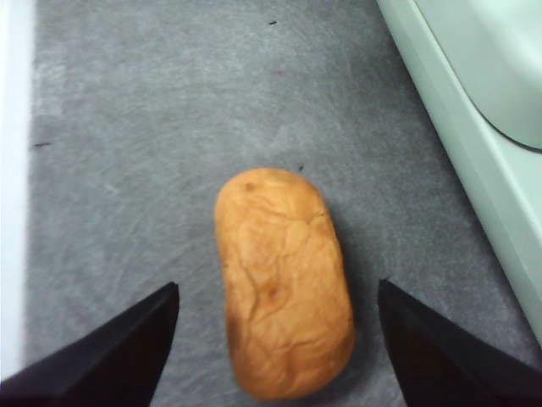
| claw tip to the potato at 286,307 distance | 0.4in |
